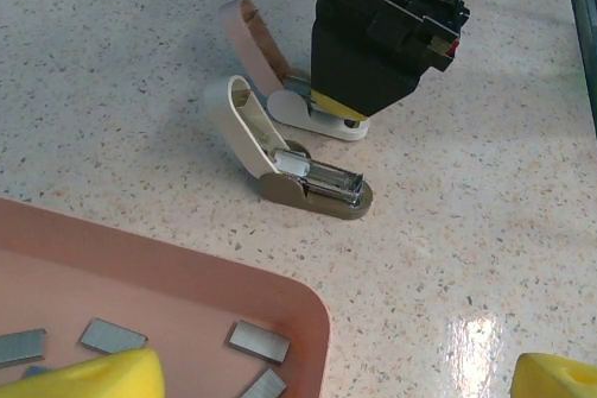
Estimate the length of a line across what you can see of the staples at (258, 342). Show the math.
Actual size ≈ 2.7 cm
Edges: (232, 332), (286, 353)
Size in pixels = sqrt((286 - 232)^2 + (353 - 332)^2) = 58 px
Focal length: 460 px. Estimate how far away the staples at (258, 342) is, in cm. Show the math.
Depth = focal length * actual size / size in pixels = 460 * 2.7 / 58 = 21.4 cm
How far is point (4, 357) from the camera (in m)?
0.195
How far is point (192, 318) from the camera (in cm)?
22.2
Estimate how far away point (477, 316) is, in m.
0.250
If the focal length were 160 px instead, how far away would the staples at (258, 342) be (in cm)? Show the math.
Depth = focal length * actual size / size in pixels = 160 * 2.7 / 58 = 7.4 cm
